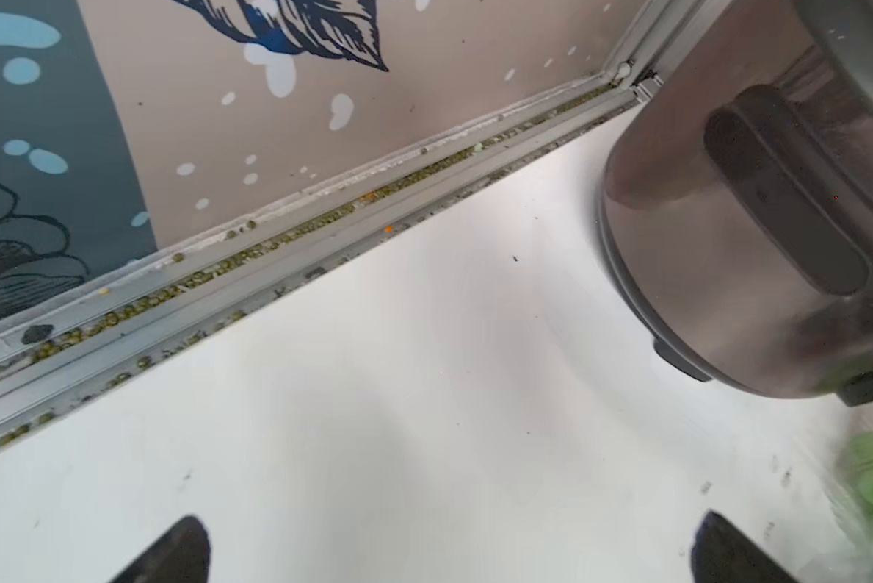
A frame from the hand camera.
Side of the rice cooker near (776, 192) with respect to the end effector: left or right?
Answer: For the rice cooker near (776, 192), it's right.
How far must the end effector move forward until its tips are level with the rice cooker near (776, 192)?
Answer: 0.104 m forward.
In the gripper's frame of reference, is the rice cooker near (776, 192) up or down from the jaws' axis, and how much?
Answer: It's 0.028 m up.
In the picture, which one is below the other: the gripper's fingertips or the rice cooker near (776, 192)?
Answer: The gripper's fingertips appear below the rice cooker near (776, 192) in the picture.
